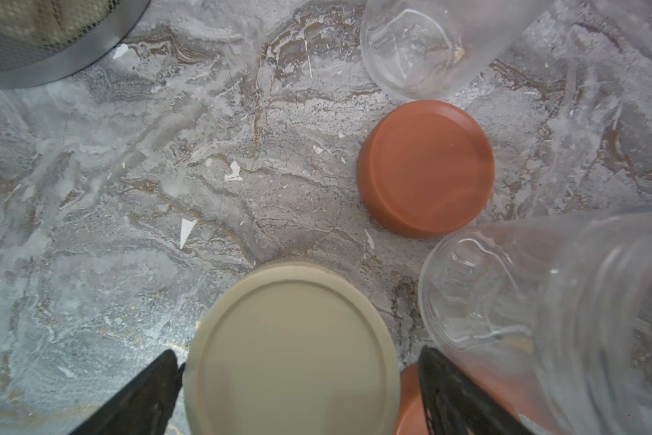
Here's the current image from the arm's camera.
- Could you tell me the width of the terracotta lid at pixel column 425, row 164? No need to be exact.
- 9 cm
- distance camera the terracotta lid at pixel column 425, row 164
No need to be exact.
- It's 16 cm away.
